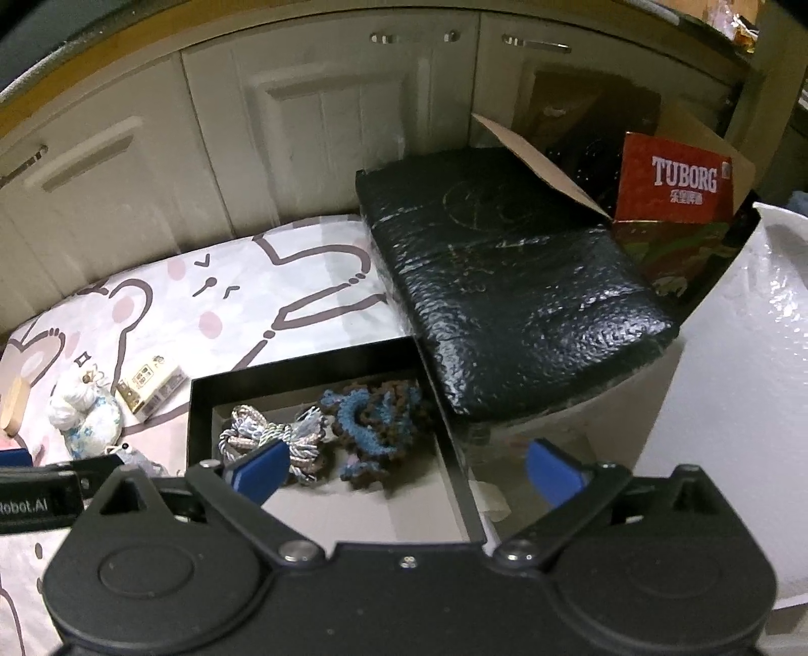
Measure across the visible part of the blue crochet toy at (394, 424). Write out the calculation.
True size ≈ 7.1 cm
Edges: (340, 439), (427, 415)
Apparent size = √((427 - 340)² + (439 - 415)²) = 90 px
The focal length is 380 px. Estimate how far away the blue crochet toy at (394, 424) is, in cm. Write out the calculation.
Depth = focal length · true size / apparent size = 380 · 7.1 / 90 = 30.0 cm
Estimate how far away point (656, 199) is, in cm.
36.0
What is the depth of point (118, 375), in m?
0.357
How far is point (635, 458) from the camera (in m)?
0.378
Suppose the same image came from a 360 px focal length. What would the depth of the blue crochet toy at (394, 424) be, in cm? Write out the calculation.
Depth = focal length · true size / apparent size = 360 · 7.1 / 90 = 28.4 cm
